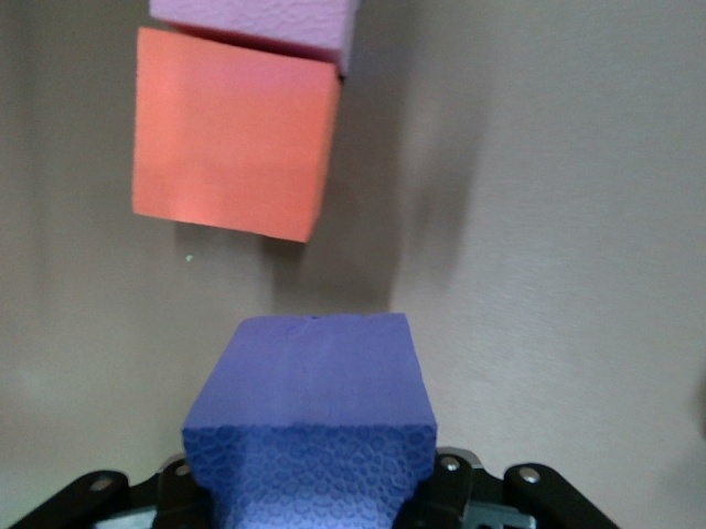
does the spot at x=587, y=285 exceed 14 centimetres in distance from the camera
Yes.
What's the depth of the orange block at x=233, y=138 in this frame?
14.4 centimetres.
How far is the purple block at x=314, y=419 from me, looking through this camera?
9.8 centimetres.
